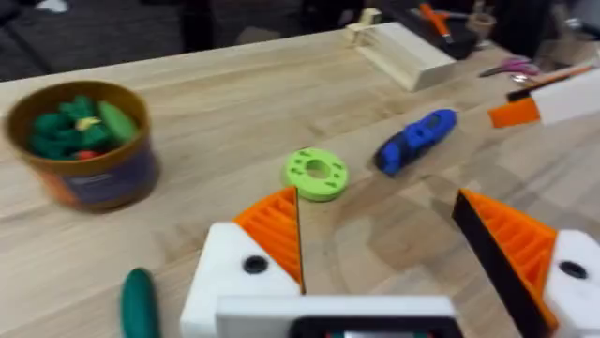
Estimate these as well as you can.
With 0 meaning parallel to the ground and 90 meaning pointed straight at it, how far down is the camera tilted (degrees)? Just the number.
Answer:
46
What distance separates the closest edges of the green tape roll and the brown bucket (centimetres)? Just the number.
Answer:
16.0
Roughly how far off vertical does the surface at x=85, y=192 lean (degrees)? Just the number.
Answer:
6
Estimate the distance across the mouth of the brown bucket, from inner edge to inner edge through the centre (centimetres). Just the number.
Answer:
12.7
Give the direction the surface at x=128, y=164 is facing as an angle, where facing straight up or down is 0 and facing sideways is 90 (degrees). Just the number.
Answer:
86
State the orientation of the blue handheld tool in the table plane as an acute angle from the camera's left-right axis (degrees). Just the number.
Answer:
41
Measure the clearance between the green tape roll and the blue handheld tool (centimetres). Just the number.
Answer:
5.3
